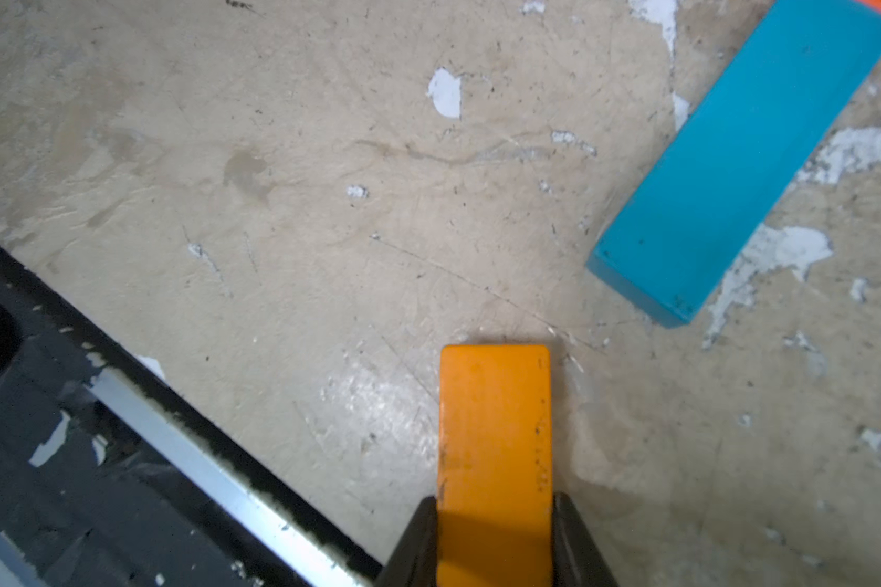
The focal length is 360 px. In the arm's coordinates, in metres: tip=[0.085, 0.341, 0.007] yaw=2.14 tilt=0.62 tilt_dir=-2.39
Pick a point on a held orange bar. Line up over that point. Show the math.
Held orange bar: at (495, 426)
Where the gripper would land: (492, 517)
Offset right in the image ≈ 0.001 m
Offset up in the image ≈ 0.023 m
Image right, in the arm's axes = (cos(yaw), sin(yaw)) = (cos(2.14), sin(2.14)) = (-0.539, 0.842)
Image up, in the arm's axes = (-sin(yaw), cos(yaw)) = (-0.842, -0.539)
Move = offset right * image right + offset up * image up = 0.001 * (-0.539, 0.842) + 0.023 * (-0.842, -0.539) = (-0.020, -0.012) m
Goal = tip + move = (0.085, 0.341) + (-0.020, -0.012) = (0.065, 0.329) m
Length of the move = sqrt((-0.020)^2 + (-0.012)^2) = 0.023 m
Lined up already (within 0.02 m)? 0.023 >= 0.02, so no
